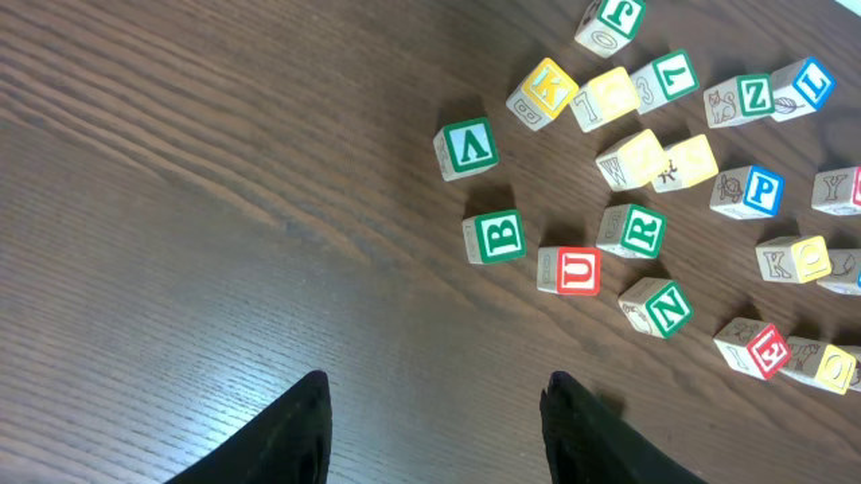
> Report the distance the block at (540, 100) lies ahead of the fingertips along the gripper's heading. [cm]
22.0cm.
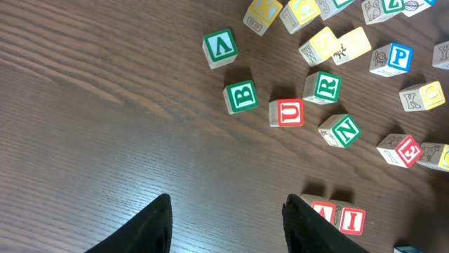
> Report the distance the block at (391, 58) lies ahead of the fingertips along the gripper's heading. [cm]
21.0cm.
